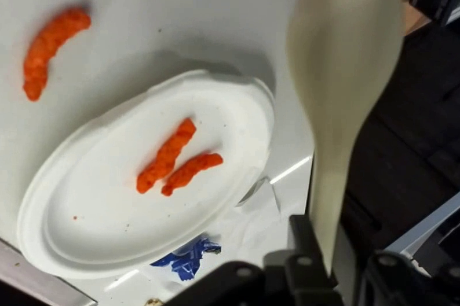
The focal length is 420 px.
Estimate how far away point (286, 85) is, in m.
0.247
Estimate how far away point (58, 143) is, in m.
0.178
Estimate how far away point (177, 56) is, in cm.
18.2
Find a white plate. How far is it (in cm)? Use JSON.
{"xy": [130, 227], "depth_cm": 25.8}
